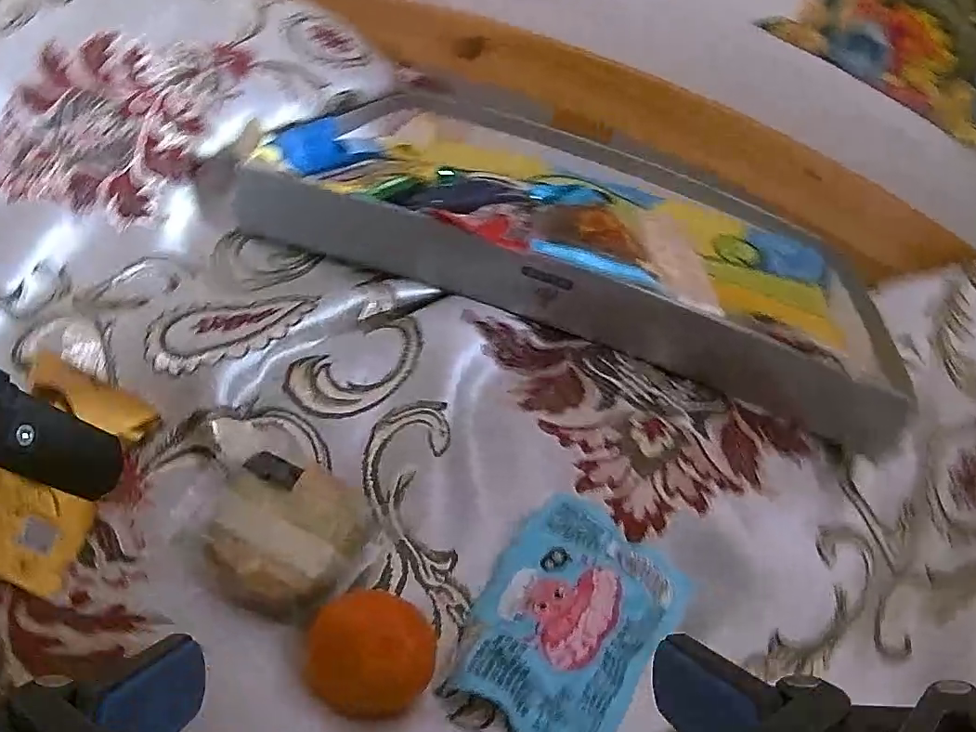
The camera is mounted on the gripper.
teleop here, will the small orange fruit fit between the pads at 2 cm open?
No

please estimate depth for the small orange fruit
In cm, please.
Approximately 18.9 cm

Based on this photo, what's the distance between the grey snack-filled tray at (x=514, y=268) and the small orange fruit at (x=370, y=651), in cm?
Approximately 18.6 cm

